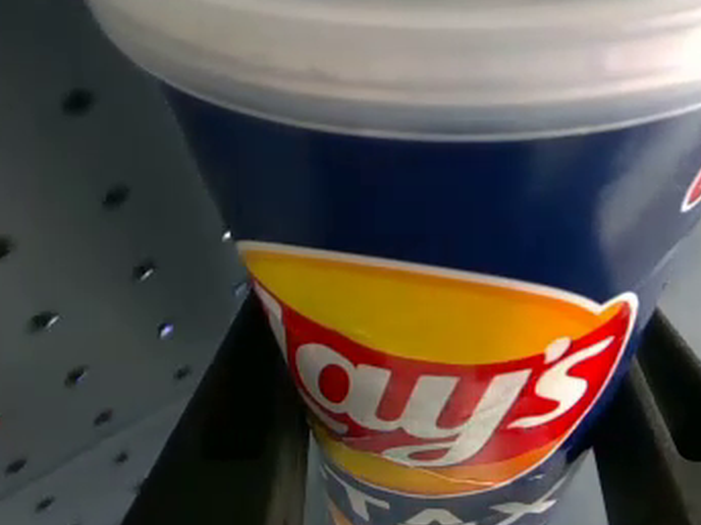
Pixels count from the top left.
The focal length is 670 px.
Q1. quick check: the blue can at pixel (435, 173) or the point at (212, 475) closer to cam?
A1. blue can at pixel (435, 173)

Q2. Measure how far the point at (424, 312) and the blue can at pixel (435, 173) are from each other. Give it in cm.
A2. 1.6

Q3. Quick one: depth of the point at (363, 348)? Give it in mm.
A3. 67

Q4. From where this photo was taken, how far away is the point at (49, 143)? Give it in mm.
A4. 128

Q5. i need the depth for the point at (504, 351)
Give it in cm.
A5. 6.4

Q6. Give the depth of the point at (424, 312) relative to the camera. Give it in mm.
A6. 61

